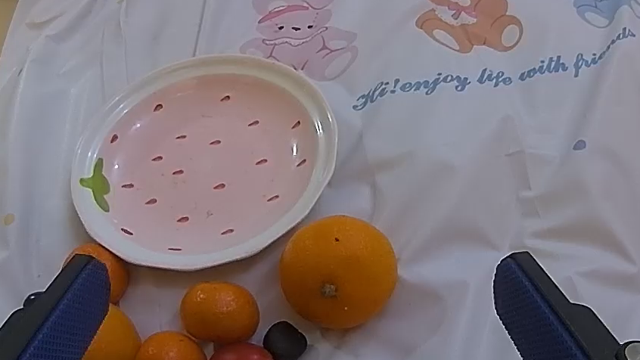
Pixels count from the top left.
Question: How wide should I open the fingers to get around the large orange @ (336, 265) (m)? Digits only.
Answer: 0.062

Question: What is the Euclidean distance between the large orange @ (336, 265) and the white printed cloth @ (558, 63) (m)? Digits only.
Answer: 0.270

